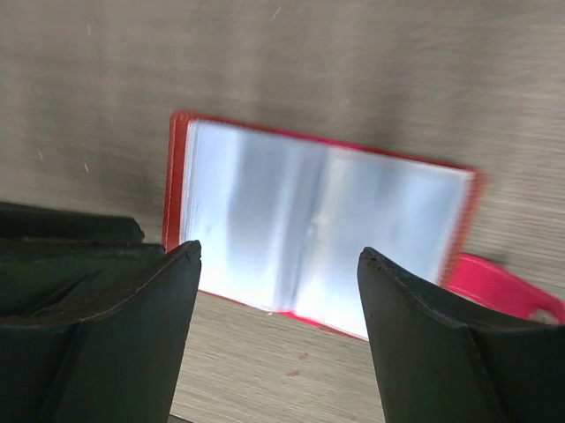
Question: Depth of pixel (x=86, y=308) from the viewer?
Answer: 7.7cm

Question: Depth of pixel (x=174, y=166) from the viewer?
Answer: 19.3cm

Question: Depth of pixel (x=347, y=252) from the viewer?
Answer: 17.8cm

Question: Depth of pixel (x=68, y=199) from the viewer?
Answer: 21.8cm

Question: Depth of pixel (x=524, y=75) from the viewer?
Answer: 14.3cm

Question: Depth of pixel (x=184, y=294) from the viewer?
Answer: 12.6cm

